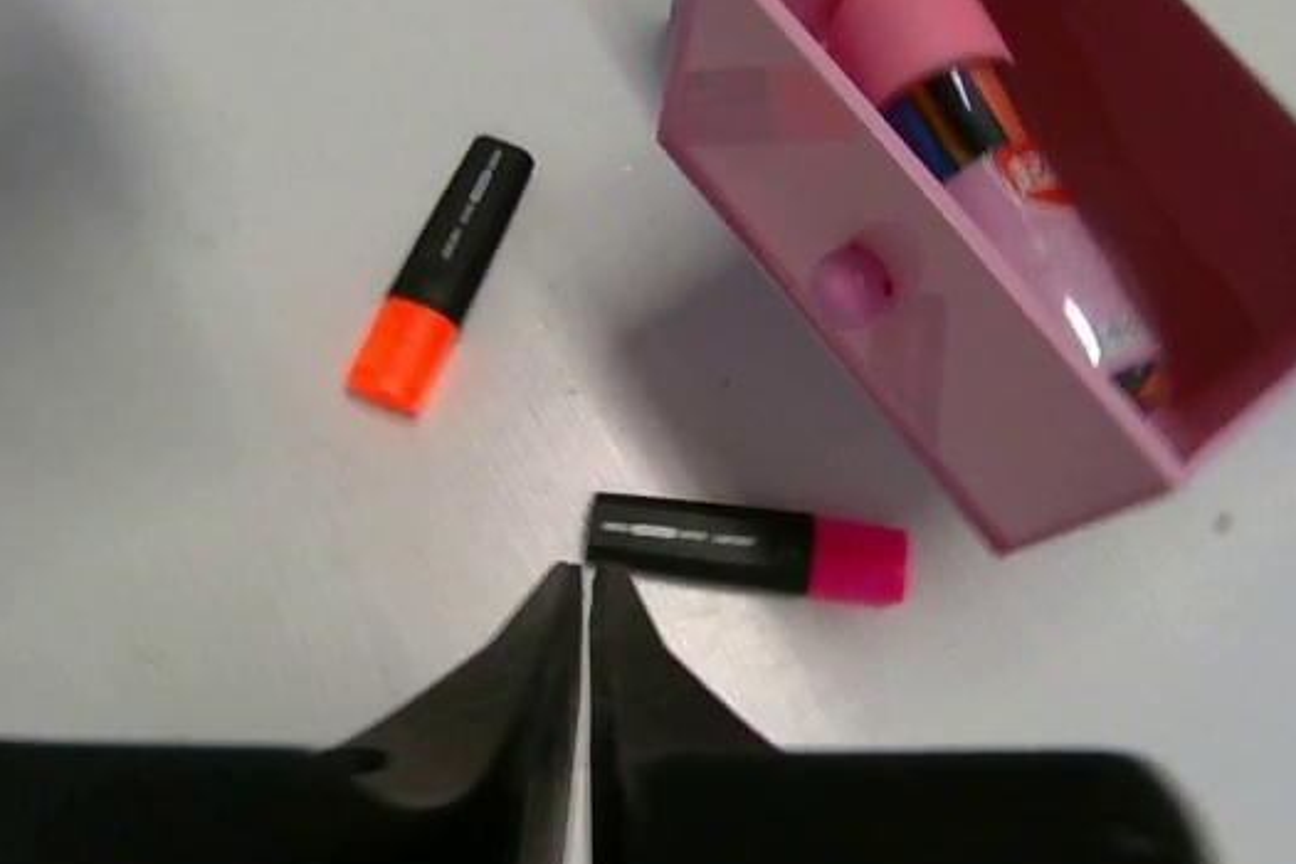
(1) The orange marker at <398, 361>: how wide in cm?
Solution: 2.5 centimetres
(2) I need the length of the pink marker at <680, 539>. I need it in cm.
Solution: 10.5 centimetres
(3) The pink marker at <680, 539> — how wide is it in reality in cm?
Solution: 2.6 centimetres
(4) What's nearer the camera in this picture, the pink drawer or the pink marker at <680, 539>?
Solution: the pink drawer
